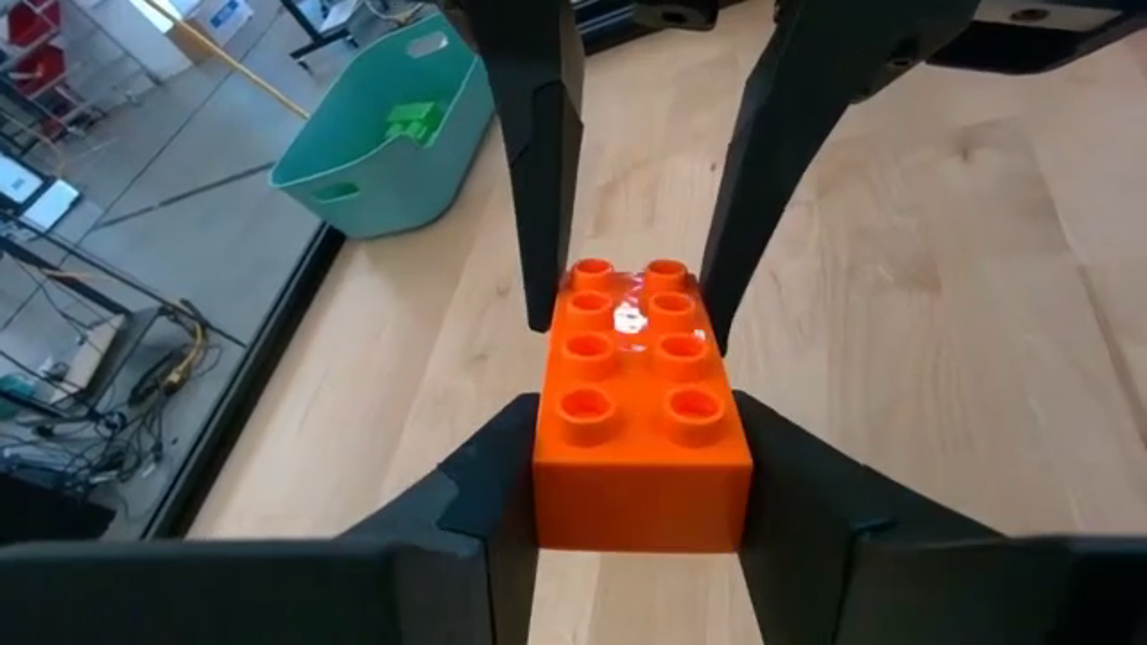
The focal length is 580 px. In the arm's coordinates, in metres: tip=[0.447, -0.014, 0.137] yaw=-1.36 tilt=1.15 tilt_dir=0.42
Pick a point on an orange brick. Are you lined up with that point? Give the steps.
Orange brick: pixel (626, 484)
Spot straight below the gripper: (631, 429)
Offset right in the picture ≈ 0.005 m
Offset up in the picture ≈ -0.021 m
Picture right, in the arm's axes = (cos(yaw), sin(yaw)) = (cos(-1.36), sin(-1.36)) = (0.209, -0.978)
Picture up, in the arm's axes = (-sin(yaw), cos(yaw)) = (0.978, 0.209)
Move = offset right × picture right + offset up × picture up = 0.005 × (0.209, -0.978) + (-0.021) × (0.978, 0.209) = (-0.019, -0.009) m
Goal = tip + move = (0.447, -0.014) + (-0.019, -0.009) = (0.428, -0.023) m
Distance to move = √((-0.019)² + (-0.009)²) = 0.021 m
Lined up (within 0.02 m)? 0.021 ≥ 0.02, so no
